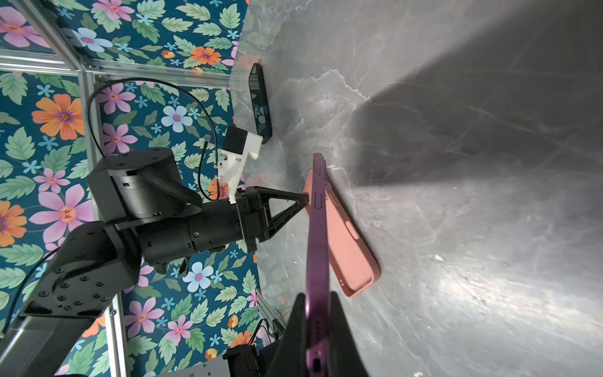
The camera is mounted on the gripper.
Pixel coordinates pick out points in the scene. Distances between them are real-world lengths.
distance from the spot at pixel column 160, row 24 to the spot at pixel column 420, row 112 is roughly 27 in
The range from the camera to the spot at pixel column 160, row 24 is 21 in.
The spot at pixel column 107, row 279 sits 8 in from the camera.
Relative to the camera, the spot at pixel column 336, row 68 sits at a depth of 9 in.
Between the spot at pixel column 255, row 188 and the spot at pixel column 502, row 97, the one lying at greater depth is the spot at pixel column 255, row 188.
